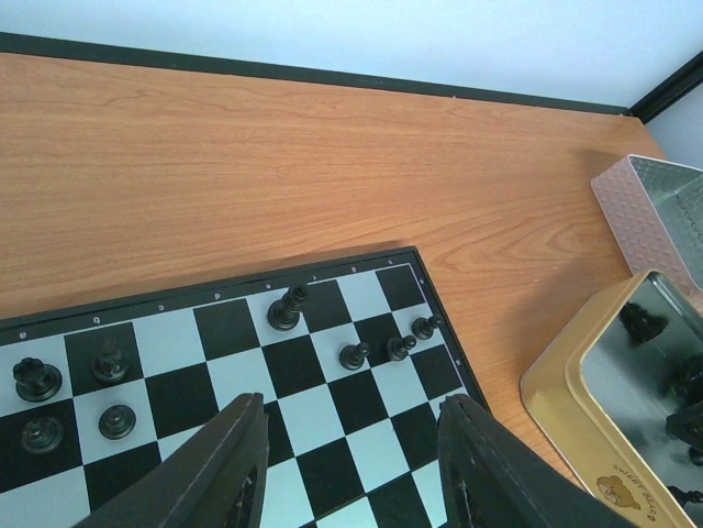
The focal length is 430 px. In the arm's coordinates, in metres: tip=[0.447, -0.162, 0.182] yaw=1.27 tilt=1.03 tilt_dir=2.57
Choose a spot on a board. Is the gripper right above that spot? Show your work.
Board: pixel (353, 433)
Going straight down, the gripper lands at: (227, 481)
Error right in the image ≈ 0.065 m
Error up in the image ≈ 0.026 m
Image right, in the arm's axes = (cos(yaw), sin(yaw)) = (cos(1.27), sin(1.27)) = (0.296, 0.955)
Image up, in the arm's axes = (-sin(yaw), cos(yaw)) = (-0.955, 0.296)
Move = error right × image right + error up × image up = 0.065 × (0.296, 0.955) + 0.026 × (-0.955, 0.296) = (-0.006, 0.070) m
New position = tip + move = (0.447, -0.162) + (-0.006, 0.070) = (0.441, -0.092) m
Length of the move = √((-0.006)² + 0.070²) = 0.070 m
Lined up (within 0.02 m)? 0.070 ≥ 0.02, so no
